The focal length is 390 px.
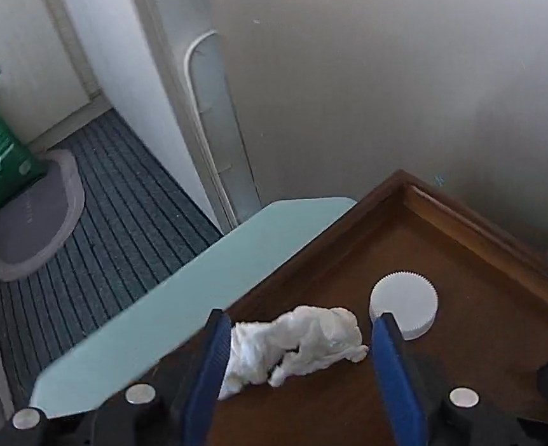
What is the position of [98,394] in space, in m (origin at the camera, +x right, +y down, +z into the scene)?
(-0.094, 0.090, 0.178)

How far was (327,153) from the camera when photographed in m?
0.38

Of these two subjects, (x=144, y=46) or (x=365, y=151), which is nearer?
(x=365, y=151)

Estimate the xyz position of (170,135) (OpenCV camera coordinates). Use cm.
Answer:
(-16.9, -14.1, 61.2)

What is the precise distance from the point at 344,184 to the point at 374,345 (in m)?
0.29

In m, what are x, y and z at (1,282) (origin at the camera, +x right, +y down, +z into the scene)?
(-0.717, 0.155, 0.835)

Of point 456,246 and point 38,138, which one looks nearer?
point 456,246

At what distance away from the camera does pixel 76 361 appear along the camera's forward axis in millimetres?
193

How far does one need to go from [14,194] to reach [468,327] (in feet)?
4.24

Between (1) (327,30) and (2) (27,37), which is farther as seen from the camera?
(2) (27,37)

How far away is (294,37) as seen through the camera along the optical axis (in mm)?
305

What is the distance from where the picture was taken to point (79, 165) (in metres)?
1.09

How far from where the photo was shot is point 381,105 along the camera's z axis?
0.27 meters

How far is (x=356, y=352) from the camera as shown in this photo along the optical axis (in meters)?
0.15

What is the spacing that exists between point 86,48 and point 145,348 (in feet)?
3.64

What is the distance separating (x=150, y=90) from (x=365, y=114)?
1.280ft

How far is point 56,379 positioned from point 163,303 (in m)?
0.08

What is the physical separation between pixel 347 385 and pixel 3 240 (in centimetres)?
113.3

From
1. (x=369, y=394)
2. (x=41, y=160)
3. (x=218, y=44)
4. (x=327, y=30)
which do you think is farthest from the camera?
(x=41, y=160)

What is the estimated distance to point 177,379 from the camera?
83mm

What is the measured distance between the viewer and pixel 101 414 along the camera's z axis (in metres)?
0.07

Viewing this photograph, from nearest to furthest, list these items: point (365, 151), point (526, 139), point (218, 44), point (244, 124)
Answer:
point (526, 139), point (365, 151), point (218, 44), point (244, 124)

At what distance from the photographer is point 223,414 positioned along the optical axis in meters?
0.15
